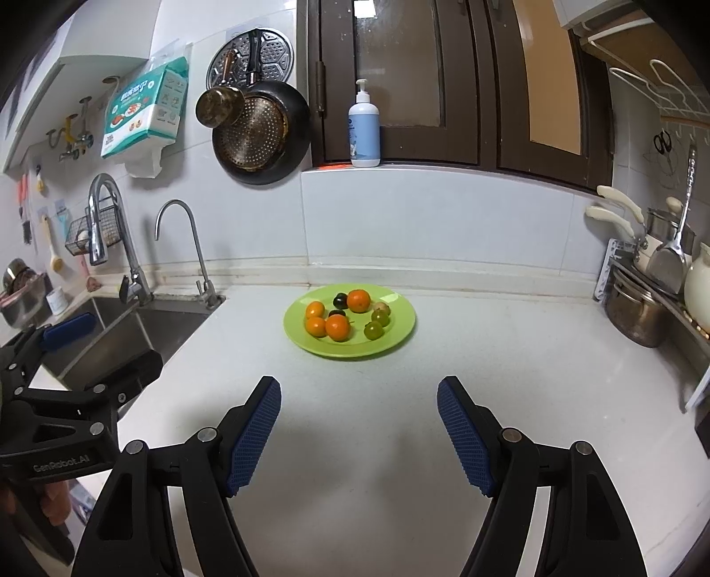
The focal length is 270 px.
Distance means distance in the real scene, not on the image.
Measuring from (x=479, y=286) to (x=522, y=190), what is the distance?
0.23 meters

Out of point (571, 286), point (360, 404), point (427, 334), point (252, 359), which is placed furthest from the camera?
point (571, 286)

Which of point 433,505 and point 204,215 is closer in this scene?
point 433,505

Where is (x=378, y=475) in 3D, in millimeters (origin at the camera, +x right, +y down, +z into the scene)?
(19, 168, 233)

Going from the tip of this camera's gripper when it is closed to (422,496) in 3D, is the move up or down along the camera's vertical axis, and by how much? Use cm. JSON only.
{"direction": "down", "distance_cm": 14.4}

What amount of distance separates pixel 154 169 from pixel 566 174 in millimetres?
972

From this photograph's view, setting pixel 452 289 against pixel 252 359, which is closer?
pixel 252 359

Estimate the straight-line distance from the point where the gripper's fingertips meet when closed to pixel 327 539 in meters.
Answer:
0.18

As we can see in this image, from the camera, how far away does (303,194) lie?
51.5cm

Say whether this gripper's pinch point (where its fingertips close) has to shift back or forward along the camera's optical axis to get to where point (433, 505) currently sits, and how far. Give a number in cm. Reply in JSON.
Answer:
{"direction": "forward", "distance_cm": 6.8}

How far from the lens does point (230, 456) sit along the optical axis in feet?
0.22

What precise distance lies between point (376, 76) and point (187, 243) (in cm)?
61.3

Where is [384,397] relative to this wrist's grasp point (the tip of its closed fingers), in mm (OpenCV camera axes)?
(30, 78, 195)

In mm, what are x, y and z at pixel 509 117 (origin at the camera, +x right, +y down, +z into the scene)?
(322, -402, 417)

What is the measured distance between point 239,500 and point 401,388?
23.5 centimetres

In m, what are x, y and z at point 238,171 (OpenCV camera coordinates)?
(-0.244, -0.271, 0.469)

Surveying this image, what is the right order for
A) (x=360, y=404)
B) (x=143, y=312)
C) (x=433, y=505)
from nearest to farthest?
1. (x=433, y=505)
2. (x=360, y=404)
3. (x=143, y=312)

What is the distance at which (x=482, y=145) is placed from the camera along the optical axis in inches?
18.34

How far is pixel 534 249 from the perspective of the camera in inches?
19.59

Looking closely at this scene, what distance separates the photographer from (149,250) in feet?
2.07

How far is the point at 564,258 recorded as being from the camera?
49.2 centimetres

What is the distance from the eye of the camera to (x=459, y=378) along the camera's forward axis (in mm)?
344

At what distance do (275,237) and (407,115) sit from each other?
1.304 feet

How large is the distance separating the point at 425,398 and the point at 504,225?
1.279ft

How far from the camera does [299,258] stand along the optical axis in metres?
0.59

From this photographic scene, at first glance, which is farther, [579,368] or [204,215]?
[204,215]

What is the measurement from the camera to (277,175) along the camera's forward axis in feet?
1.58
